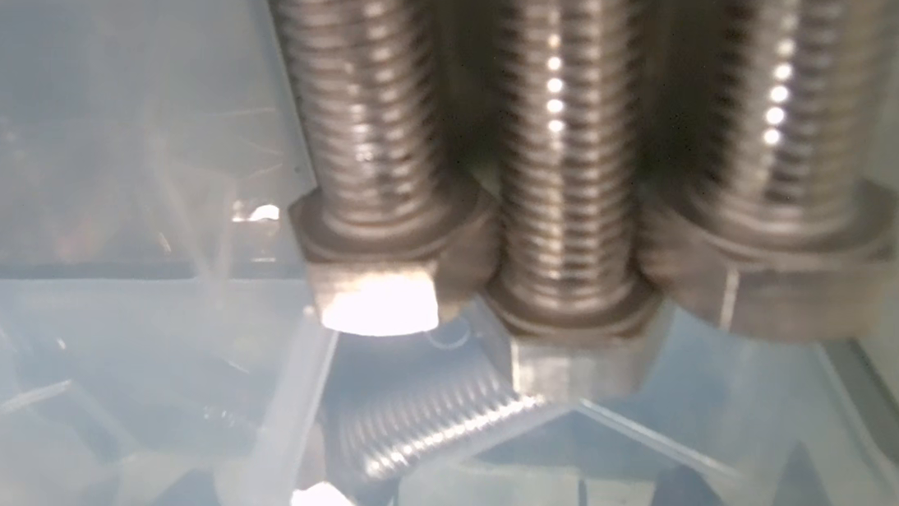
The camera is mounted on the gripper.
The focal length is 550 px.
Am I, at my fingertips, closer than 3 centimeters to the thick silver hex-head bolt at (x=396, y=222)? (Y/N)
N
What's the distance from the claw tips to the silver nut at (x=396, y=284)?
1.9 inches
